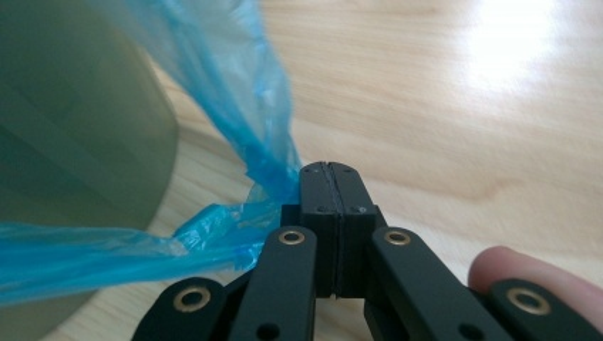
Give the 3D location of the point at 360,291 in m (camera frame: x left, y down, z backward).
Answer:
(-0.016, 0.031, -0.080)

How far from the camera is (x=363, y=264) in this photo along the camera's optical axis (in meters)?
0.079

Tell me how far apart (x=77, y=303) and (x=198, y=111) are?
0.097 meters

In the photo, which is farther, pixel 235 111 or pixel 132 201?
pixel 235 111

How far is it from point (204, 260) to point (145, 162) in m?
0.047

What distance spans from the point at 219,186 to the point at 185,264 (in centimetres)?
3.7

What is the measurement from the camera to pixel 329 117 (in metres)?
0.143

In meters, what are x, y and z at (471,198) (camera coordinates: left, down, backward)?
(-0.063, 0.010, -0.112)

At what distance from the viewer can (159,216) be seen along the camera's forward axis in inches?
4.68

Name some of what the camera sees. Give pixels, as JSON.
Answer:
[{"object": "grey-green bin wall", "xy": [71, 142]}, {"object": "bag", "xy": [235, 84]}]

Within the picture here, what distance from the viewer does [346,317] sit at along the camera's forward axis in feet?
0.284

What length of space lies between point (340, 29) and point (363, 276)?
0.145 metres

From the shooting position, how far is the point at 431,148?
0.126 metres

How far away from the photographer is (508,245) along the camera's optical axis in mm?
102

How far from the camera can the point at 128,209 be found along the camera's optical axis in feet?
0.320

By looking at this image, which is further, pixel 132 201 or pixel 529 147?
pixel 529 147

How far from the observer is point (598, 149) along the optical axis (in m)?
0.114

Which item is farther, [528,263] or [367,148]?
[367,148]
